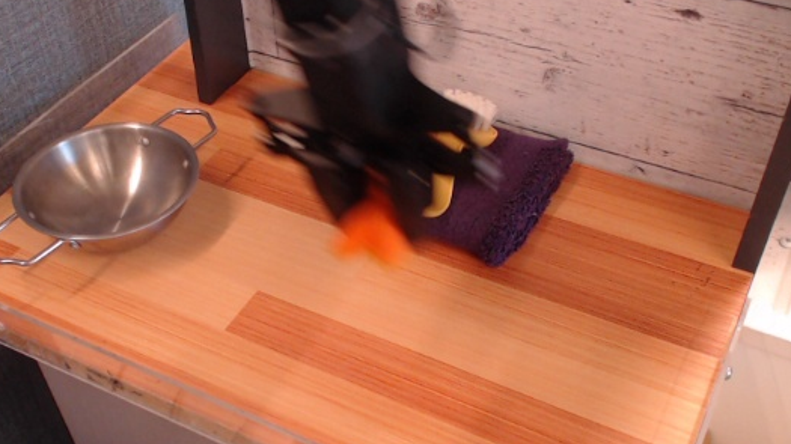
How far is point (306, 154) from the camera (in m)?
0.371
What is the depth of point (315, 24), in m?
0.313
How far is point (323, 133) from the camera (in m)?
0.369
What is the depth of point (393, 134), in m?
0.344
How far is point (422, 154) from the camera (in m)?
0.354
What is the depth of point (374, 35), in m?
0.313
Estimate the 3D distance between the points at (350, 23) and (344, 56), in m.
0.011
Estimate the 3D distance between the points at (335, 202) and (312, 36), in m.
0.090
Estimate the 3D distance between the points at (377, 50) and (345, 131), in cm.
3.6
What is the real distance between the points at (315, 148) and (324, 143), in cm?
0.4
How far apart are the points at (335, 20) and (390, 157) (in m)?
0.071
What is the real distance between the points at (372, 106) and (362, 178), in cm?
6.7
